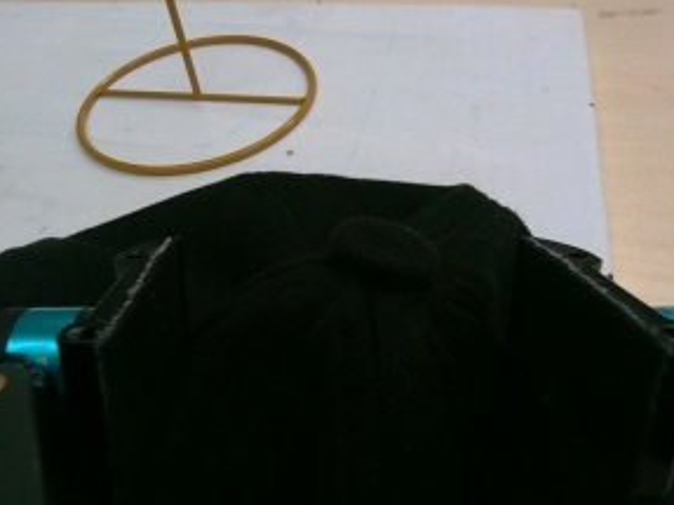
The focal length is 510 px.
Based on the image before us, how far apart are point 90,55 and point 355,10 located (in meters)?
0.206

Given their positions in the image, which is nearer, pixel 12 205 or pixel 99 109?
pixel 12 205

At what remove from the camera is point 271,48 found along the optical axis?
36.6 cm

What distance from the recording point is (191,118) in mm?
307

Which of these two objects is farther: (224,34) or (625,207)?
(224,34)

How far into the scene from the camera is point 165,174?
269 millimetres

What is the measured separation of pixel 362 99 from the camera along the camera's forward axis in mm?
310

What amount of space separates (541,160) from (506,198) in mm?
35

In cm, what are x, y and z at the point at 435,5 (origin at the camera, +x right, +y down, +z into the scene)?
(7.4, -18.8, 39.2)

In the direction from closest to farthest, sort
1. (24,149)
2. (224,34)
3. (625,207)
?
(625,207)
(24,149)
(224,34)

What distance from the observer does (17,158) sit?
0.941 feet

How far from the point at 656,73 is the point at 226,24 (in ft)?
0.995

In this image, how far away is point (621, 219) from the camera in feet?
0.829

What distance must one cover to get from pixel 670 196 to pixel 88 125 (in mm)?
327

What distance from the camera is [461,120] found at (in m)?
0.288

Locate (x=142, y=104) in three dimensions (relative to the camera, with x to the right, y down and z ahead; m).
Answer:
(-0.127, -0.096, 0.320)

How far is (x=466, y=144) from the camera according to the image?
274 millimetres

